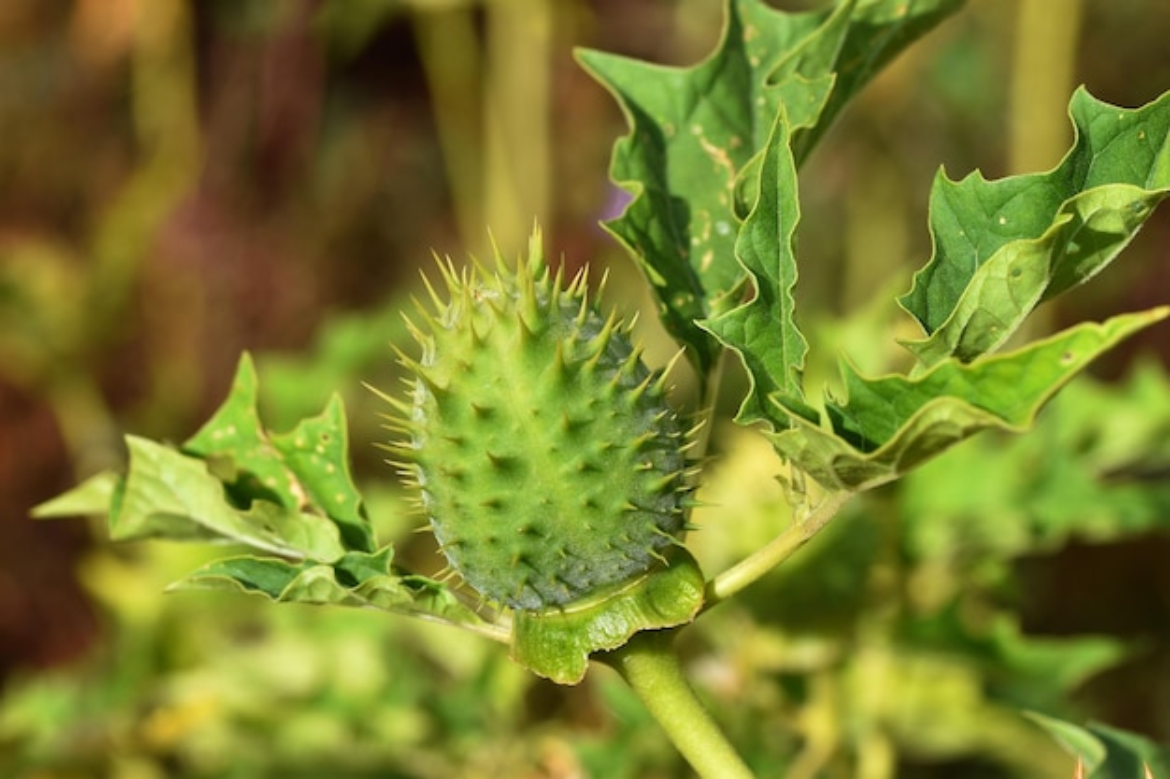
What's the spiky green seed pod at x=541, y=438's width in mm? 31
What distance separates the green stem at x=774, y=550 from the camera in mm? 272
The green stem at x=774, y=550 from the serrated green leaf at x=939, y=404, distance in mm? 33
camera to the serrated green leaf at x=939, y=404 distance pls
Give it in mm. 250
